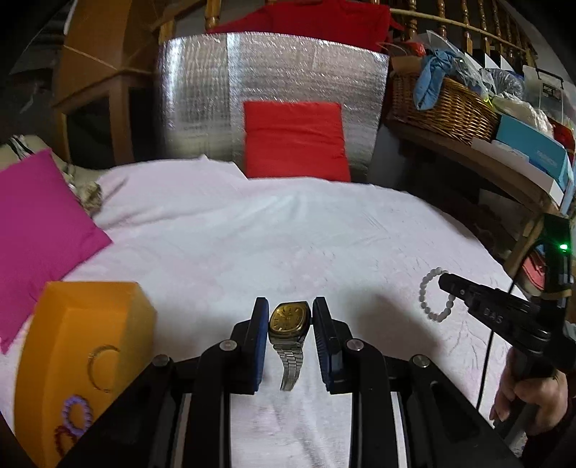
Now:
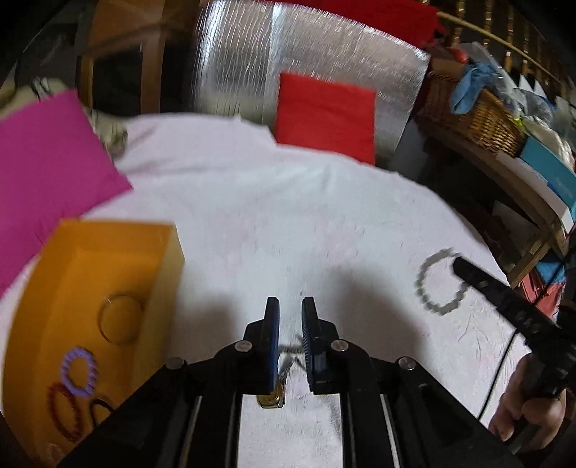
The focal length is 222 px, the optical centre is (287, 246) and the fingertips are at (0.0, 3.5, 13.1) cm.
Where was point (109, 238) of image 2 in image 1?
[88, 297]
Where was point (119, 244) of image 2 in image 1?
[97, 302]
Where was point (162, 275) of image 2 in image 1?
[133, 329]
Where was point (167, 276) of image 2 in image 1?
[138, 330]
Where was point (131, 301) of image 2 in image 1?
[114, 353]
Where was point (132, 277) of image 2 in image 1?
[110, 331]
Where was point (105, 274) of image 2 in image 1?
[90, 329]
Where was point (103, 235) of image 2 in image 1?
[83, 295]
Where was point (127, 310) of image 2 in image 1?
[111, 361]
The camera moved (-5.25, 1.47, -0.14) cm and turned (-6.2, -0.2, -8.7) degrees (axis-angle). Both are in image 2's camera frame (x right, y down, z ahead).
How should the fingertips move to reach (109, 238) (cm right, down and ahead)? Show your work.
Match in image 1: (88, 297)
Lens distortion: too large to triangulate
Depth by eye ≈ 21.2 cm
Right of the camera ≈ -22.4 cm
Down from the camera ≈ -1.1 cm
From the fingertips = (right, down, depth) - fingertips = (-22.4, -1.1, 21.2) - (0.0, 3.5, 13.1) = (-22.4, -4.6, 8.1) cm
Is that point where the fingertips would close? no
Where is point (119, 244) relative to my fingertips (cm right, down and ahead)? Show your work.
Match in image 1: (97, 302)
Lens distortion: too large to triangulate
Depth by eye ≈ 22.0 cm
Right of the camera ≈ -21.2 cm
Down from the camera ≈ -0.3 cm
From the fingertips = (right, down, depth) - fingertips = (-21.2, -0.3, 22.0) - (0.0, 3.5, 13.1) = (-21.2, -3.8, 8.9) cm
Is that point where the fingertips would close? no
